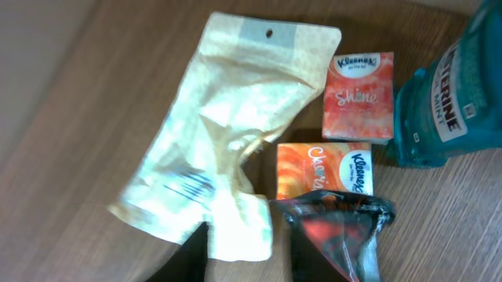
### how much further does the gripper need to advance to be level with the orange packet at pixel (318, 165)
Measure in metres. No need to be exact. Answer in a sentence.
The forward offset of the orange packet at pixel (318, 165) from the gripper's fingertips along the approach axis is 0.11 metres.

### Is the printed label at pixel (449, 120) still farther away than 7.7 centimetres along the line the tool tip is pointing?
No.

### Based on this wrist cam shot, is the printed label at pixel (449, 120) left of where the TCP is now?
No.

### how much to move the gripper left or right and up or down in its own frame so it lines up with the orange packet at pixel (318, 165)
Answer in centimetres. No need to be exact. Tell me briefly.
You'd move 6 centimetres to the right and 3 centimetres down.

